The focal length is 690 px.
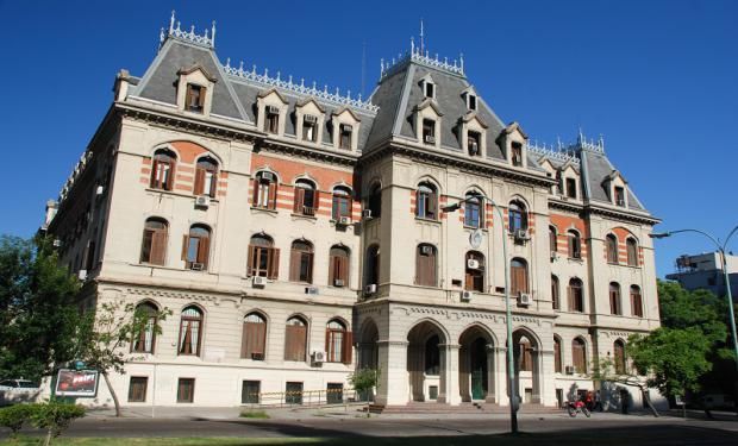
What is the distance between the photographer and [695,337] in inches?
1667

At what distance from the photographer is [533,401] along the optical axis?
40.5m

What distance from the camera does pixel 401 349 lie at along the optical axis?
119ft

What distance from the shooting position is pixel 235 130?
3731cm

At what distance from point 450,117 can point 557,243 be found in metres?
12.8

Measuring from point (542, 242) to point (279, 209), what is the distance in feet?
54.5

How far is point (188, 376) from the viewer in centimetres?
3384

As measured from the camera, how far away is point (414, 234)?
3888 centimetres

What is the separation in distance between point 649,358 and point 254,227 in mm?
24431

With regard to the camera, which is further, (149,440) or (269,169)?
(269,169)

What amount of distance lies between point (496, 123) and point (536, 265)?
1004cm

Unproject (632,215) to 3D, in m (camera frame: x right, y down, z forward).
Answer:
(19.89, -0.54, 51.81)

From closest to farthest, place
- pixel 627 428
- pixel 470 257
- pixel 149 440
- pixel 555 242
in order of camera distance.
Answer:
1. pixel 149 440
2. pixel 627 428
3. pixel 470 257
4. pixel 555 242

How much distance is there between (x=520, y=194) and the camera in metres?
43.4

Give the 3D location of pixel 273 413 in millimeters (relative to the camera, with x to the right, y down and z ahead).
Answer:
(-4494, 8932, 32219)

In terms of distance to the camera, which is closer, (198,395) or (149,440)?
(149,440)

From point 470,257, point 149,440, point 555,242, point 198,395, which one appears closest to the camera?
point 149,440

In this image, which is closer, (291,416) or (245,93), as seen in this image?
(291,416)

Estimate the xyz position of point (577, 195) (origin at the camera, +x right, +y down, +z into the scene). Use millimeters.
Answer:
(15414, -2020, 50688)

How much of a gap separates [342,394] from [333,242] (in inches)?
342

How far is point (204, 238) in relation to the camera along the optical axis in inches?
1425

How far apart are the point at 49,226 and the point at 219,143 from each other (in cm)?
3053

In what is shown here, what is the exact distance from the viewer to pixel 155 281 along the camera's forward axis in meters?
34.0
